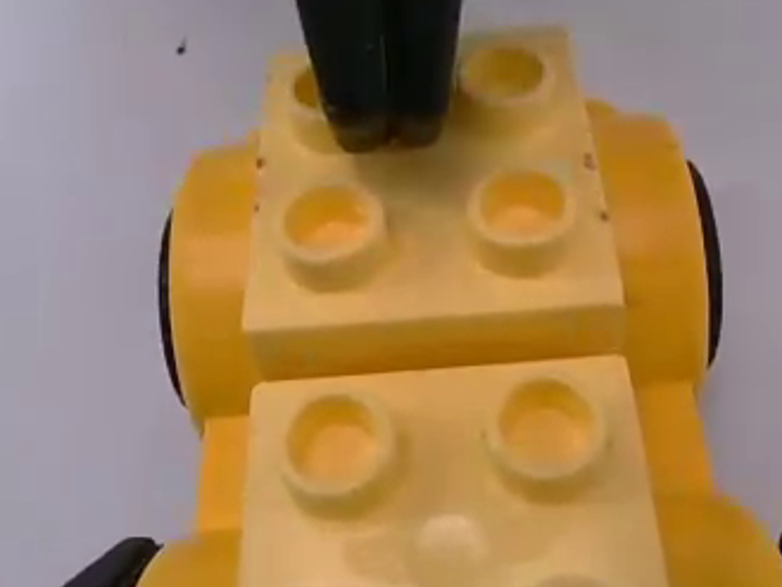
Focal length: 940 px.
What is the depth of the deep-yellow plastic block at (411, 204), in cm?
8.1
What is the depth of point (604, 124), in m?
0.099
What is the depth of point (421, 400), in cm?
7.4
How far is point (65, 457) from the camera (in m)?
0.116
